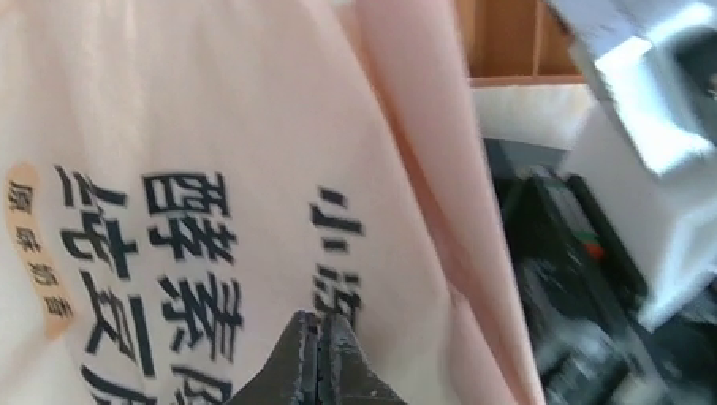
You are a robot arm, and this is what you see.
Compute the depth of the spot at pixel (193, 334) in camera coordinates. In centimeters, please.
15.2
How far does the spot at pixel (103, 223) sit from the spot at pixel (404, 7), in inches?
3.3
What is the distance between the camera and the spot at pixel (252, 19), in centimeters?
13.3
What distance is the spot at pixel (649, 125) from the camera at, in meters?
0.138
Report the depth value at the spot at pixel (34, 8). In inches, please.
5.9
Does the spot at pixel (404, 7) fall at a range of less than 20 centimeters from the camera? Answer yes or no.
Yes
